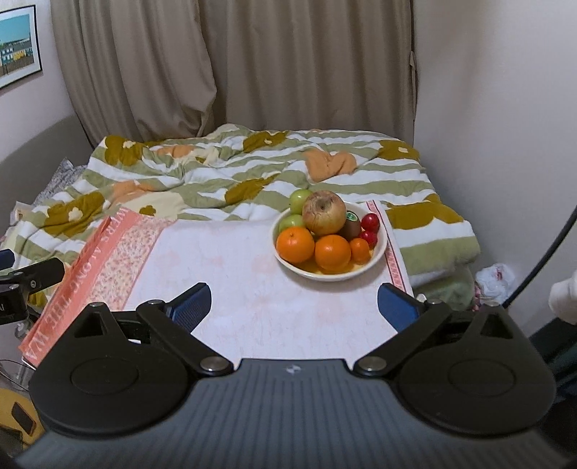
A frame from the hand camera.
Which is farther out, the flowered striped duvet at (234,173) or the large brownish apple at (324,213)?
the flowered striped duvet
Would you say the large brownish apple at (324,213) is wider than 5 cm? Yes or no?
yes
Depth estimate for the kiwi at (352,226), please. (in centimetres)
about 45.2 cm
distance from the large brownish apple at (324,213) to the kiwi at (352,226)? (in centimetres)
about 7.0 cm
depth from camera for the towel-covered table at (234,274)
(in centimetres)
about 44.0 cm
